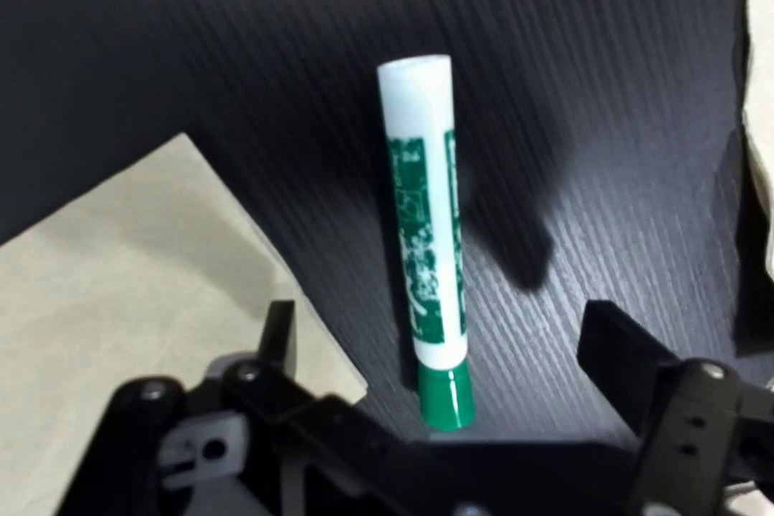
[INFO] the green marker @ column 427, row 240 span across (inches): 0.7
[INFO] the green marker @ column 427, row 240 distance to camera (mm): 148
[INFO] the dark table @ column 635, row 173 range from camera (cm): 16.2
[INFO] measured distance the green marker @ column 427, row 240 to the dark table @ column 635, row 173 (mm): 70
